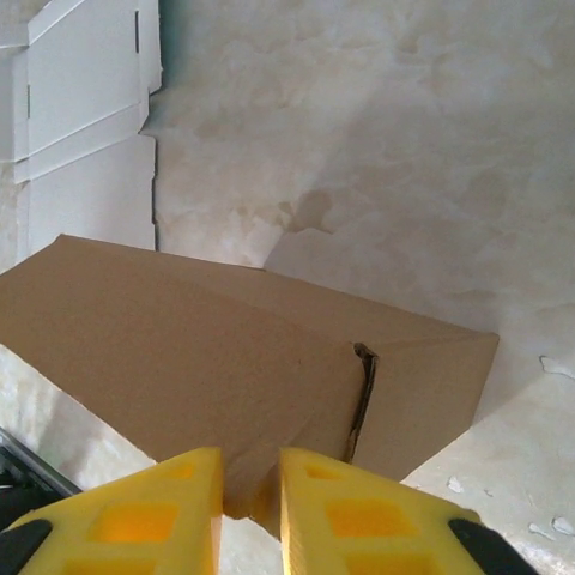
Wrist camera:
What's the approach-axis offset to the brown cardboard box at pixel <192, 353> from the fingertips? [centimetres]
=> 4.5 centimetres.
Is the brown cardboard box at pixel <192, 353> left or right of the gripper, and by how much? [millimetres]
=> Left by 17 millimetres.
